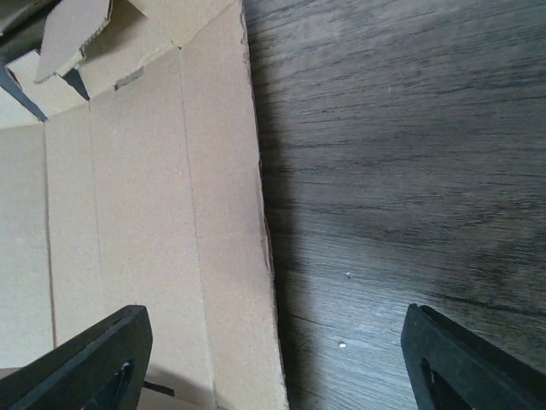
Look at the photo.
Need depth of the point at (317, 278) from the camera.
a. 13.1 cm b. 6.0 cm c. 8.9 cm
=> a
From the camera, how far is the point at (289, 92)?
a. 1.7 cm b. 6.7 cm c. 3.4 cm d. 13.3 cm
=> d
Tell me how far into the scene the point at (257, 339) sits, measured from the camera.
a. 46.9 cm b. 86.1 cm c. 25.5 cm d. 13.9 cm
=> d
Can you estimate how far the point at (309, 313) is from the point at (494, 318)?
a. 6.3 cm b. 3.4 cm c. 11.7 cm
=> a
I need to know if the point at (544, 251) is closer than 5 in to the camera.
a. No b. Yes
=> b
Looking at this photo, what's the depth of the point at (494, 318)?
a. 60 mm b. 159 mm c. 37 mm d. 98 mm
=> d
